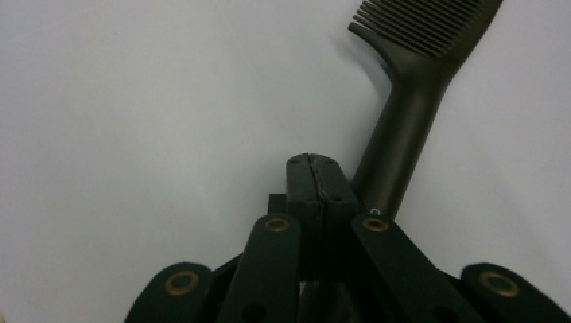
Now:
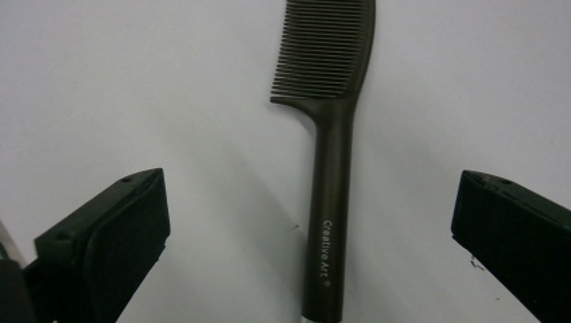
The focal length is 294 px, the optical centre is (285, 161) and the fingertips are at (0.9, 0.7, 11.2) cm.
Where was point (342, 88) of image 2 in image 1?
[442, 51]
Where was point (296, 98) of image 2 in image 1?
[382, 39]
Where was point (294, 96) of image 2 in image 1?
[380, 34]
